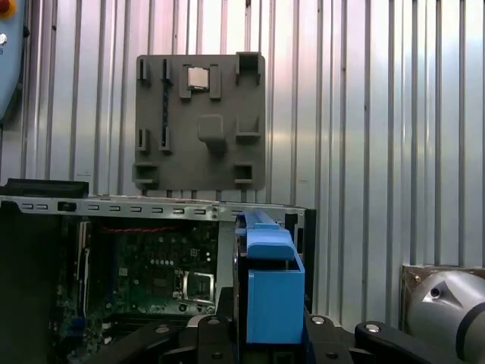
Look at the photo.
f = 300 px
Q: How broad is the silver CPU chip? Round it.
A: 0.03 metres
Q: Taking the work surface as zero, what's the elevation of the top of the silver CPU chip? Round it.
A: 0.02 metres
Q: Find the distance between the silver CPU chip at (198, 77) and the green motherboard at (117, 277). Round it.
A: 0.34 metres
